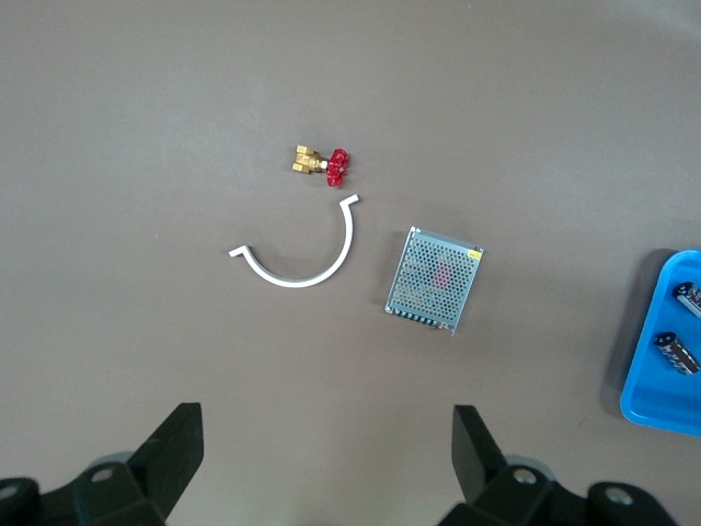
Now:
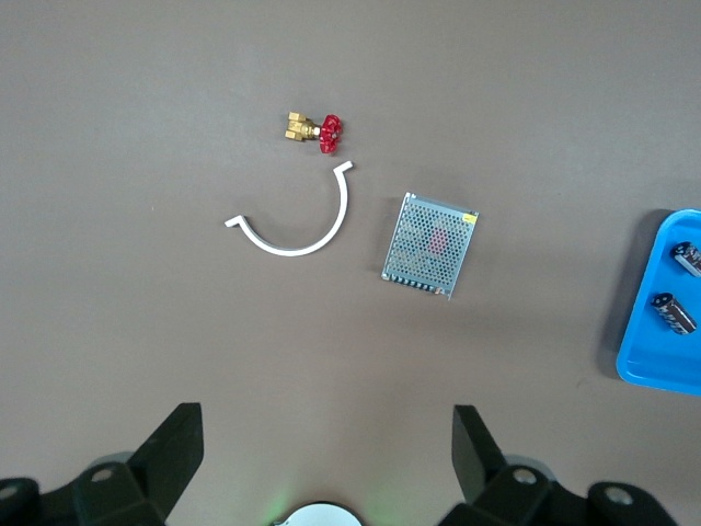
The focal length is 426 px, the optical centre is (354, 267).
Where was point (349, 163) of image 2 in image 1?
[356, 197]
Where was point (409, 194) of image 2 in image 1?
[414, 228]
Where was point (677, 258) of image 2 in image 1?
[680, 298]
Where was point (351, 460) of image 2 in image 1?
[349, 496]
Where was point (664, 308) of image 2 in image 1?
[667, 347]
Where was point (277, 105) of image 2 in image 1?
[285, 138]
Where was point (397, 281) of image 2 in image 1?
[400, 314]
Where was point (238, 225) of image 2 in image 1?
[242, 255]
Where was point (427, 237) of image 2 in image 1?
[432, 272]
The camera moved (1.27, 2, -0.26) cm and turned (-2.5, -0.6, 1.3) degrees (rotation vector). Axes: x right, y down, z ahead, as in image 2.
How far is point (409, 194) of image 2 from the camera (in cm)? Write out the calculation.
Match in image 1: (414, 228)
Lens distortion: small
With the camera's turn undone = (414, 228) rotated by (2.5, 0.6, -1.3) degrees = (418, 208)
Parallax in y = 208 - 194 = 14 px
Pixels from centre = 208 - 267 = -59 px
Depth = (focal length * move down - pixels from centre * move ahead) / parallax = (426 * 2 - (-59) * (-0.26)) / 14 = (852 - 15.34) / 14 = 836.66 / 14 = 59.8 cm
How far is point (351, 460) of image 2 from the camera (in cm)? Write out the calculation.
Match in image 1: (349, 496)
Lens distortion: small
With the camera's turn undone = (349, 496) rotated by (2.5, 0.6, -1.3) degrees = (358, 473)
Parallax in y = 473 - 460 = 13 px
Pixels from centre = 473 - 267 = 206 px
Depth = (focal length * move down - pixels from centre * move ahead) / parallax = (426 * 2 - 206 * (-0.26)) / 13 = (852 - (-53.56)) / 13 = 905.56 / 13 = 69.7 cm
